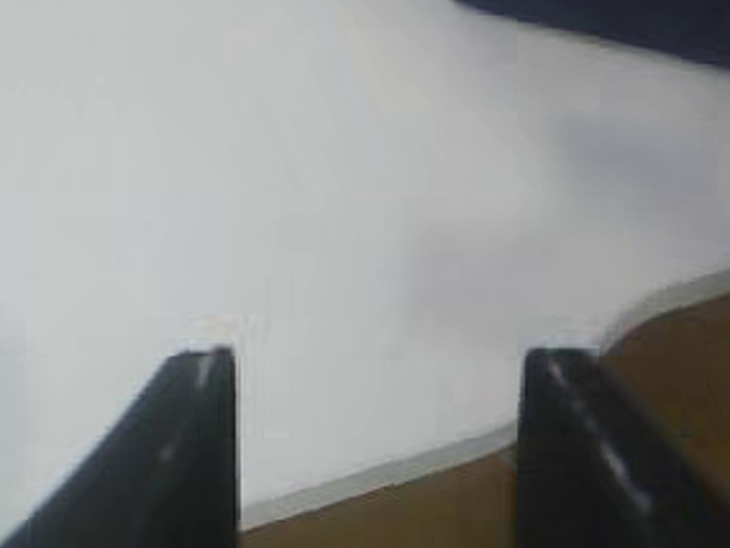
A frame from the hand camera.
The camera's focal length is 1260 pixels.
What's the range from the camera to the surface at (213,229) in m? No need to be exact. -> 0.39
What's the range from the camera to the surface at (518,239) in m? No need to be exact. -> 0.38
What's the range from the camera to the surface at (444,78) in m? No need to be exact. -> 0.41
What's the range from the camera to the surface at (441,393) in m? No need to be exact. -> 0.36
What's the range from the camera to the surface at (567,124) in m? No need to be exact. -> 0.40
What's the range from the camera to the surface at (216,480) in m? No need to be exact. -> 0.11
